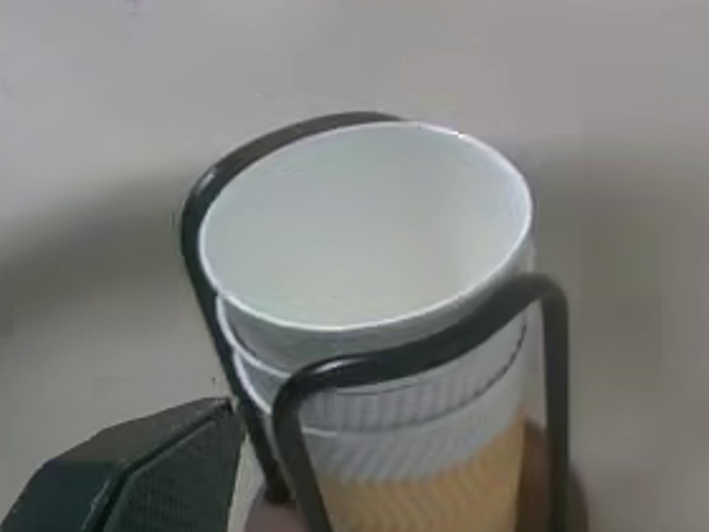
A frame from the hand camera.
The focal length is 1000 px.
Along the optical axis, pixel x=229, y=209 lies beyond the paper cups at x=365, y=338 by 3.6 cm.
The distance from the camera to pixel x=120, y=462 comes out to 7.8 cm.
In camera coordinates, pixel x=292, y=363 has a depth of 20.7 cm.
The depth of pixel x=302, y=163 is 23.9 cm.
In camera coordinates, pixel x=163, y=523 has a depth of 8.0 cm.
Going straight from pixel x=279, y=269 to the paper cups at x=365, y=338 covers 4.1 cm.
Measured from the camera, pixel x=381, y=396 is 20.4 cm away.
